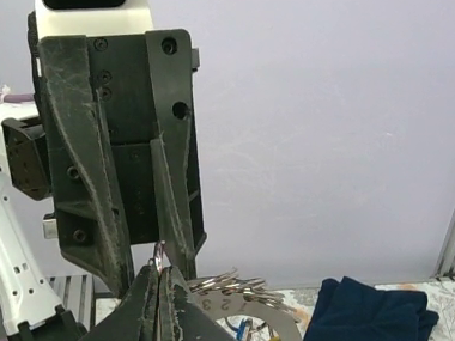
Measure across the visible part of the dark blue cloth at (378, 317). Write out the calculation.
Actual size ≈ 20.3 cm
Endpoints: (311, 317), (437, 317)
Apparent size = 437 - 311 = 126 px
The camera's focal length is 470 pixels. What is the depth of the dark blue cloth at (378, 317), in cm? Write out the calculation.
Depth = focal length · actual size / apparent size = 470 · 20.3 / 126 = 75.7 cm
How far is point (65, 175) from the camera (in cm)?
21.8
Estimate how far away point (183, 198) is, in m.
0.180
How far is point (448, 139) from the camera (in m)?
0.843
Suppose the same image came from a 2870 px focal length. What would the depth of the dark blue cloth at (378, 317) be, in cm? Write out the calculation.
Depth = focal length · actual size / apparent size = 2870 · 20.3 / 126 = 462.4 cm
